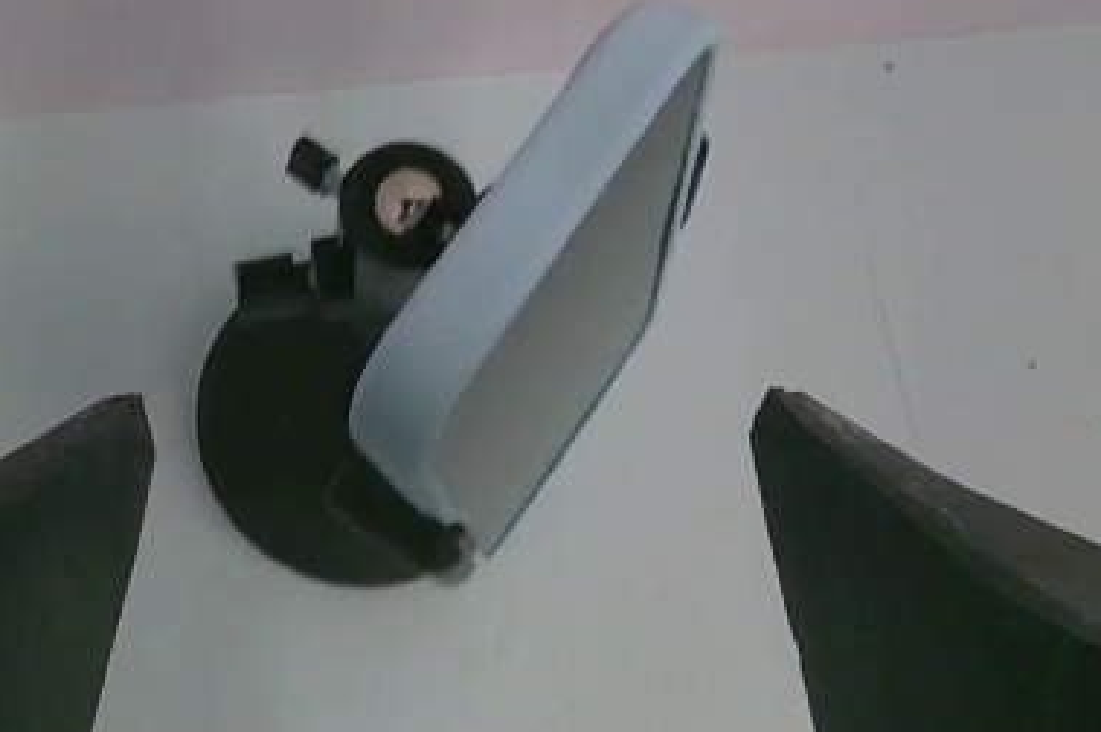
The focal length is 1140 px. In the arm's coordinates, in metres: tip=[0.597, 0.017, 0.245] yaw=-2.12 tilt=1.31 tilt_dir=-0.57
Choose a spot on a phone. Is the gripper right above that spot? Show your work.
Phone: pixel (547, 283)
Spot straight below the gripper: (454, 396)
Gap right in the image: about 0.012 m
Gap up in the image: about 0.013 m
Image right, in the arm's axes = (cos(yaw), sin(yaw)) = (cos(-2.12), sin(-2.12)) = (-0.522, -0.853)
Image up, in the arm's axes = (-sin(yaw), cos(yaw)) = (0.853, -0.522)
Move = gap right * image right + gap up * image up = 0.012 * (-0.522, -0.853) + 0.013 * (0.853, -0.522) = (0.005, -0.017) m
Target = tip + move = (0.597, 0.017) + (0.005, -0.017) = (0.602, 0.000) m
Length of the move = sqrt(0.005^2 + (-0.017)^2) = 0.018 m
Lined up (within 0.02 m)? 0.018 < 0.02, so yes
